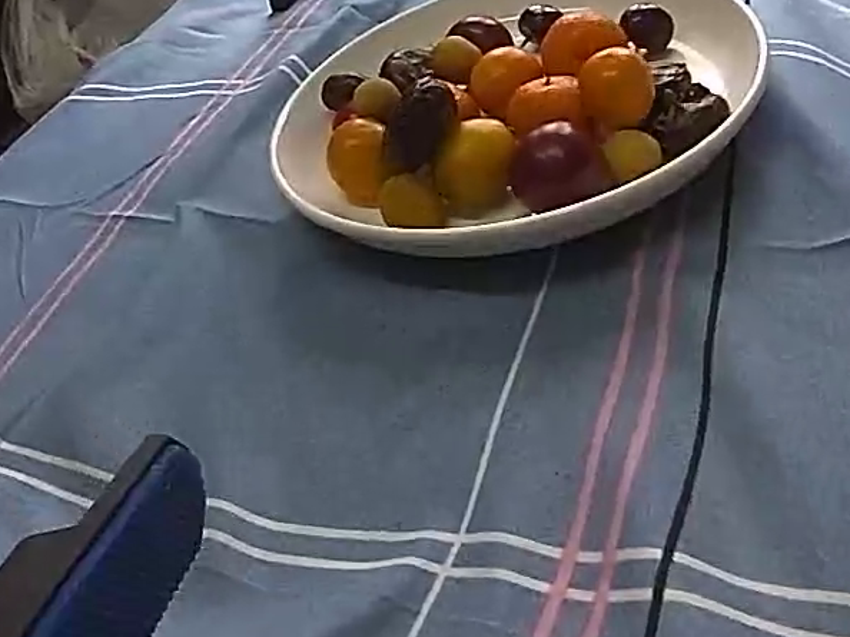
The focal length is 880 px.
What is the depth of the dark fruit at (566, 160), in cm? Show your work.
Actual span ≈ 4.1 cm
Edges: (508, 180), (599, 150)
Apparent span = sqrt((599 - 508)^2 + (180 - 150)^2) = 96 px
Depth = focal length * actual span / apparent span = 880 * 4.1 / 96 = 37.6 cm
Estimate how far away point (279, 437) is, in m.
0.317
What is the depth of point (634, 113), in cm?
39.5
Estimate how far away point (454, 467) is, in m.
0.292
